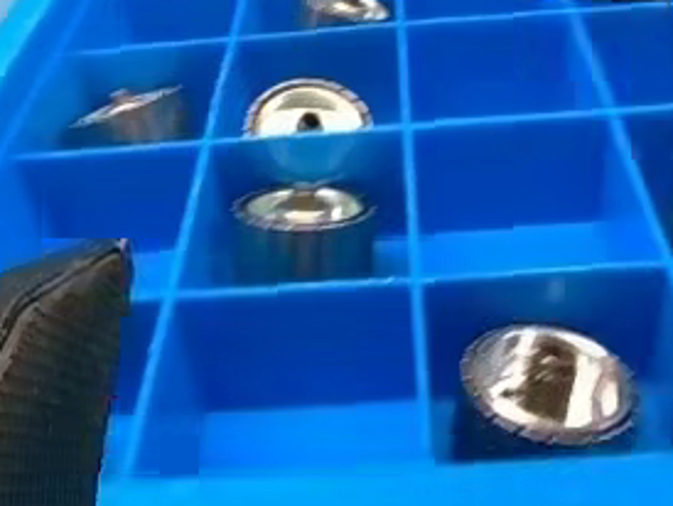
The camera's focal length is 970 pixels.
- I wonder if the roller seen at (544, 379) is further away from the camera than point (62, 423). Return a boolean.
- true
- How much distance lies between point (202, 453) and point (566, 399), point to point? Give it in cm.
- about 8 cm
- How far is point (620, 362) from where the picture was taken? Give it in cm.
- about 20 cm
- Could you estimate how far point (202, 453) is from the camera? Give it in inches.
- about 9 in
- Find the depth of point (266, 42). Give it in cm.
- about 28 cm
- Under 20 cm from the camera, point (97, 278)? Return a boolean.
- true
